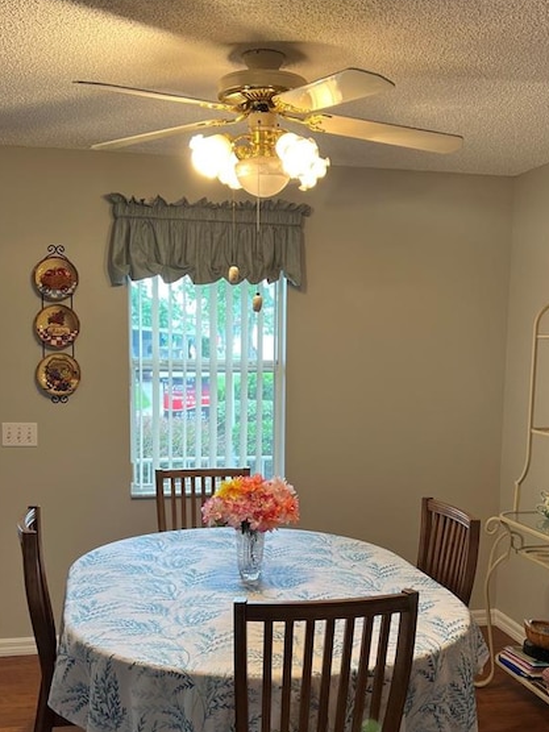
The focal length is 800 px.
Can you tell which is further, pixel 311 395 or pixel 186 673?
pixel 311 395

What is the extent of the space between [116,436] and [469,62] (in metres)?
2.32

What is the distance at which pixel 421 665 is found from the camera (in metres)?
1.94

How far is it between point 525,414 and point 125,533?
2.13 meters

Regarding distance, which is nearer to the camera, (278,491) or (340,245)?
(278,491)

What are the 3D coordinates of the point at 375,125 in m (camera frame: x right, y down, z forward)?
(0.30, -0.71, 2.45)

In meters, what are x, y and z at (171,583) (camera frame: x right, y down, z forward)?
(-0.33, 0.69, 2.50)

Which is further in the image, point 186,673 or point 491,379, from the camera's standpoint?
point 491,379

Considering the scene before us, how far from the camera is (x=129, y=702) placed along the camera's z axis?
189 centimetres

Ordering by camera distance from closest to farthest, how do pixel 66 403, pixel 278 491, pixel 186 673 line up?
pixel 186 673, pixel 278 491, pixel 66 403

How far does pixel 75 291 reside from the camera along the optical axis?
3.91 meters

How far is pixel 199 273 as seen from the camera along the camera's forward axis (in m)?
3.94

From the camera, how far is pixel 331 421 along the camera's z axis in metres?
4.14

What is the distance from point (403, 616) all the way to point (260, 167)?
139cm

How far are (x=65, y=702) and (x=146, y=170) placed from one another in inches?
103

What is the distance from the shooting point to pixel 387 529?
419cm

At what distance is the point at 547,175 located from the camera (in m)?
4.02

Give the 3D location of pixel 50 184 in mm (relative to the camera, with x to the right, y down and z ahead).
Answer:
(-1050, -843, 3886)

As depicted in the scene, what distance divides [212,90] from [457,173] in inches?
66.2

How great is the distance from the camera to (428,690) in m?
1.95

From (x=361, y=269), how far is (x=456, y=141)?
165 cm

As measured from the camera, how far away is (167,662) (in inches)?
74.0

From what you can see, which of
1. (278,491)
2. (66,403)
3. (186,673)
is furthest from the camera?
(66,403)
